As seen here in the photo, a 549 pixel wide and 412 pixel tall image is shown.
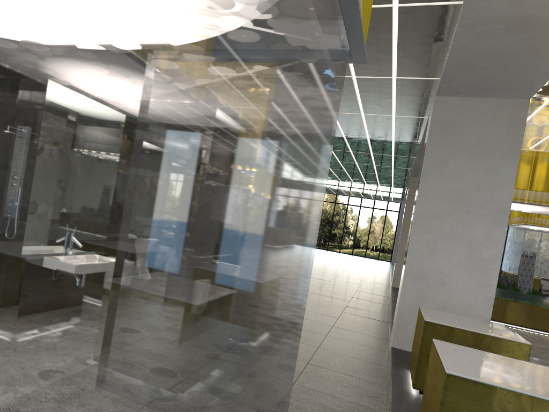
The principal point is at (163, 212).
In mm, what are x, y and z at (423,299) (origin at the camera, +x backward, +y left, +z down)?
(-9500, -5391, 1798)

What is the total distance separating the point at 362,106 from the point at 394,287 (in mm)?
12222

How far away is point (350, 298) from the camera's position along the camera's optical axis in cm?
1595

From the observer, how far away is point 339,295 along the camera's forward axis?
16.0 m

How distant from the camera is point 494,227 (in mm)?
9022

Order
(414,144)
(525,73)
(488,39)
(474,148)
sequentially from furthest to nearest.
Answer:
1. (414,144)
2. (474,148)
3. (525,73)
4. (488,39)

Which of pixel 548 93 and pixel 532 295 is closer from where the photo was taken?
pixel 548 93

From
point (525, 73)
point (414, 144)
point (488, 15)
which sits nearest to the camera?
point (488, 15)

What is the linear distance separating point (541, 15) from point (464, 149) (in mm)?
3929

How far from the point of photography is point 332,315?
12.1 meters

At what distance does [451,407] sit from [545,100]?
965 centimetres

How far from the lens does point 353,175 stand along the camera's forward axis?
29.6 metres

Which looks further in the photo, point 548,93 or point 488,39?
point 548,93

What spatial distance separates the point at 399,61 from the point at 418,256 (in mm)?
4062

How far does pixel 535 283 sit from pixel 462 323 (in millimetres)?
21820

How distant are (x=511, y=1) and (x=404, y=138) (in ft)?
38.5

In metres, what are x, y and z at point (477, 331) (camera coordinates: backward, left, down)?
(-6.52, -4.47, 1.69)

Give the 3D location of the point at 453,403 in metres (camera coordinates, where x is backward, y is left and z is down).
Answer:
(-4.11, -2.61, 1.71)

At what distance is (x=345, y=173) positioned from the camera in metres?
28.8

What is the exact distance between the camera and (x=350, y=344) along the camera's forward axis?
936 centimetres

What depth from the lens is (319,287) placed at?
17.3 m

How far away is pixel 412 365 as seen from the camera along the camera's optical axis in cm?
751

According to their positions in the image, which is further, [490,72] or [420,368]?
[490,72]
